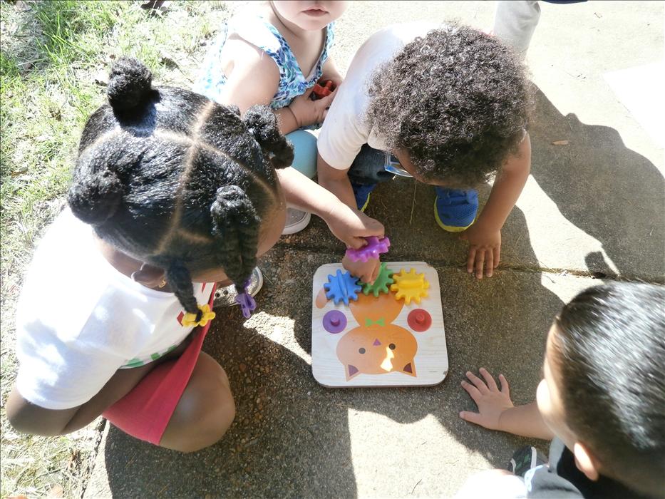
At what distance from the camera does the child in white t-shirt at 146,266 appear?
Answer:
Somewhere near 69.0 cm.
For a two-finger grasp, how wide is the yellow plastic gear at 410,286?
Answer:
5.9 cm wide.
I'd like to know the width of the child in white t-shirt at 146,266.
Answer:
I'd put it at 25.4 cm.
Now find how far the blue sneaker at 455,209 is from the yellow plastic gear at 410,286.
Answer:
Looks like 15.9 cm.
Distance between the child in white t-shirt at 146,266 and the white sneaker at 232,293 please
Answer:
I get 33.8 cm.
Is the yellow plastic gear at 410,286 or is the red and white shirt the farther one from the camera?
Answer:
The more distant is the yellow plastic gear.
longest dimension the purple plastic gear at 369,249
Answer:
6.9 cm, roughly.
